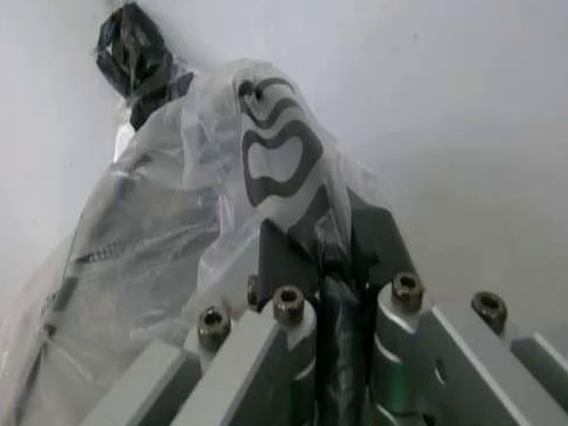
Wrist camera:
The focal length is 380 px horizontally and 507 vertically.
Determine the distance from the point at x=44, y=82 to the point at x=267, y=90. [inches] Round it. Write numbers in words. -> Fourteen inches
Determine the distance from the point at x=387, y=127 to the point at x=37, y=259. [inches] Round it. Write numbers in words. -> Sixteen inches
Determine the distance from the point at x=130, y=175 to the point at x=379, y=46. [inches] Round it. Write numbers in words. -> Ten inches
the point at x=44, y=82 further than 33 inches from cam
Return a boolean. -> False
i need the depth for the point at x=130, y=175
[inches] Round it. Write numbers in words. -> Seven inches
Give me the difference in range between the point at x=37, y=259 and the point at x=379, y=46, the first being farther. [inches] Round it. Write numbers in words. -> Four inches
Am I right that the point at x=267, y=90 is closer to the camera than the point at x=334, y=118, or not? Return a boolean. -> True
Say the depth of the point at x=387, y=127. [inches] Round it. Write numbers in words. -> Fourteen inches
